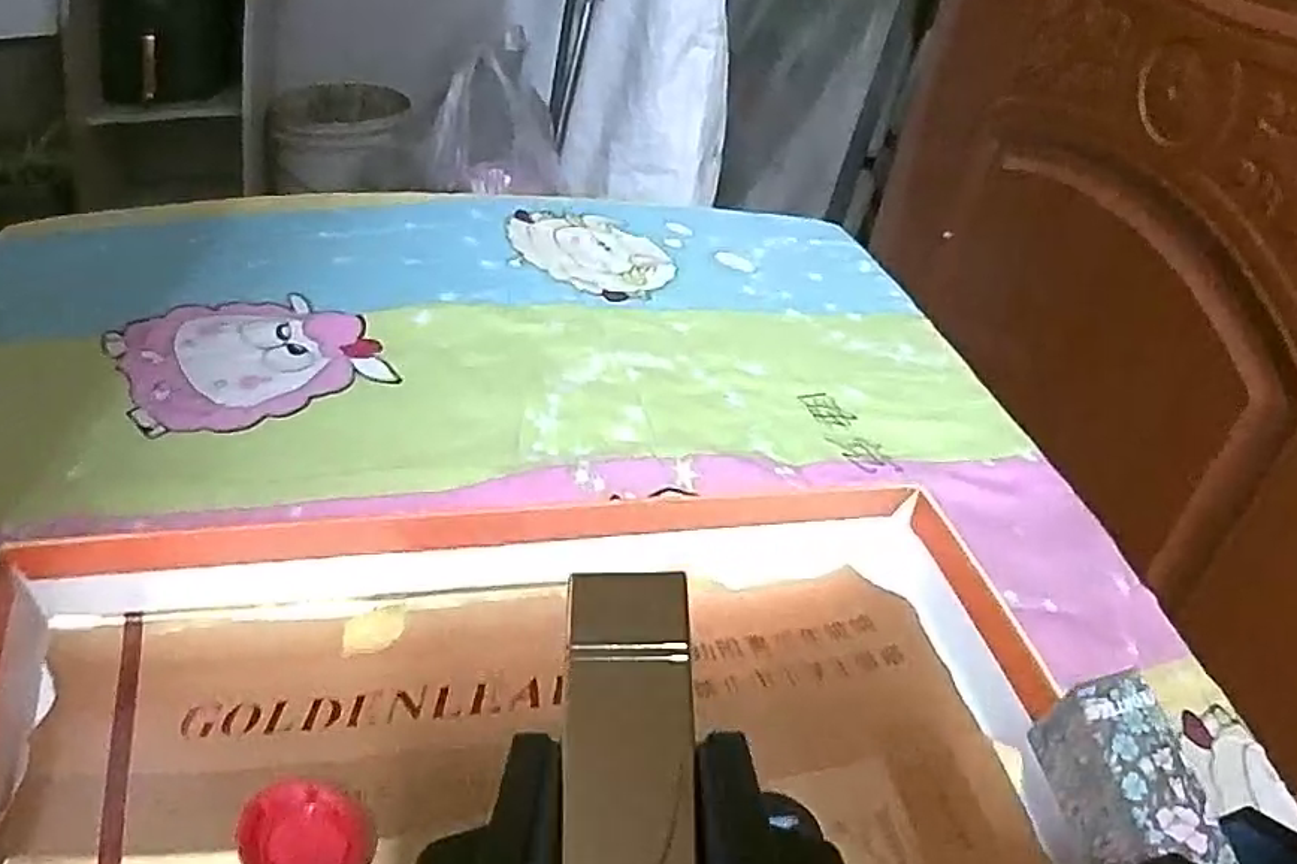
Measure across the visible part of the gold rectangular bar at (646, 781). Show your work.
True size ~ 1.7 cm
Endpoints: (561, 781), (695, 781)
Apparent size = 695 - 561 = 134 px
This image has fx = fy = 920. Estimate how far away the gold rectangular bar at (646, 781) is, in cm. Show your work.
Depth = focal length * true size / apparent size = 920 * 1.7 / 134 = 11.7 cm
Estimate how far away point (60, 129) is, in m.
1.301
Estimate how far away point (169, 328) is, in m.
0.370
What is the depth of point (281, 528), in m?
0.247
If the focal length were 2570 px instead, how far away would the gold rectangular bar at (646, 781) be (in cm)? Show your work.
Depth = focal length * true size / apparent size = 2570 * 1.7 / 134 = 32.6 cm
